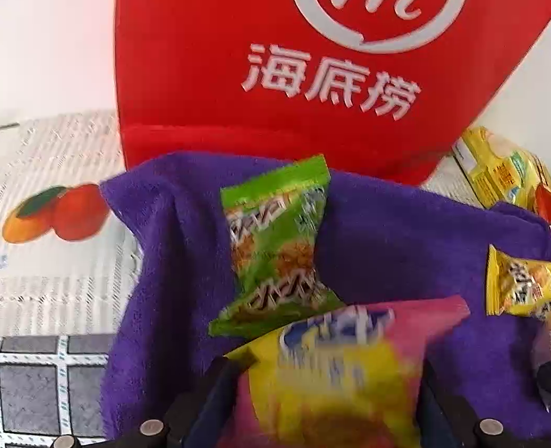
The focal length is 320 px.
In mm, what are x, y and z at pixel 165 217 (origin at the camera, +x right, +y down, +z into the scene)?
(-52, -4, 147)

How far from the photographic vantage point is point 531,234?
225mm

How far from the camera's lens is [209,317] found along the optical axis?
15.1 centimetres

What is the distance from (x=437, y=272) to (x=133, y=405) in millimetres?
201

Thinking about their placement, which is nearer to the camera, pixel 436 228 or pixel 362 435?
pixel 362 435

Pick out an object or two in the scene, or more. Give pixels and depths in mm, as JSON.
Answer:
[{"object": "pink-and-yellow snack packet", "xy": [332, 415], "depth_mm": 80}, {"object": "purple towel", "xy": [395, 241], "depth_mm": 209}]

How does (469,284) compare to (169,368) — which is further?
(469,284)

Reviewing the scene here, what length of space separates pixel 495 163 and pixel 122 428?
0.369 metres

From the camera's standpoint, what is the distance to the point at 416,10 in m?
0.121

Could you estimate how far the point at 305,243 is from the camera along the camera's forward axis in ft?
0.431

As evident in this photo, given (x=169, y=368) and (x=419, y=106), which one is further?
(x=419, y=106)

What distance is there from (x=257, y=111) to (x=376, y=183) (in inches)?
3.42

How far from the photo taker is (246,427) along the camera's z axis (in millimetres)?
85

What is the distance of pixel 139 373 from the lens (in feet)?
0.332

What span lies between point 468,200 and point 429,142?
136 mm

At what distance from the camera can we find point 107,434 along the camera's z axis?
0.085 m

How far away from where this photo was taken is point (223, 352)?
14.1 centimetres

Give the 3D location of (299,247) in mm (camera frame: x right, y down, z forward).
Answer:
(10, 9, 131)
